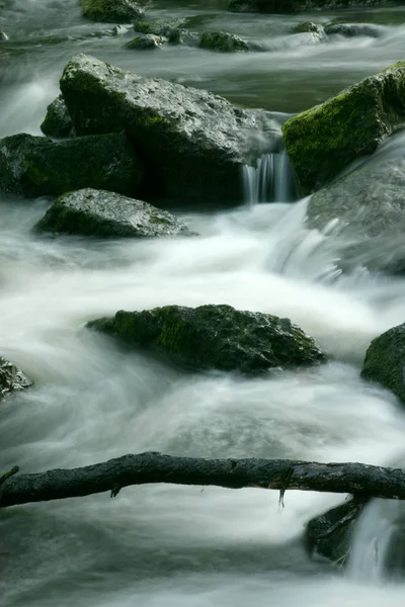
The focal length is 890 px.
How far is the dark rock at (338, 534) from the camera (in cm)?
377.7
